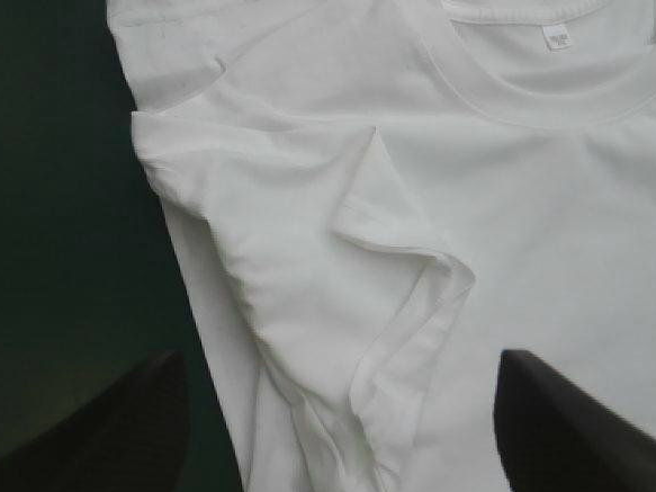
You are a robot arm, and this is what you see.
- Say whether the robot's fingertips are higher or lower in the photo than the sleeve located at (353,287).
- lower
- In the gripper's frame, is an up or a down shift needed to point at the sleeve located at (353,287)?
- down
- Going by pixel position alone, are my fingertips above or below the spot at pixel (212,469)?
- above
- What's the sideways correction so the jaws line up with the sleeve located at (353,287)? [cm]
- 0.7 cm to the right
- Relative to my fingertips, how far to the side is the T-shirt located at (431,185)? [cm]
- 5.1 cm to the right
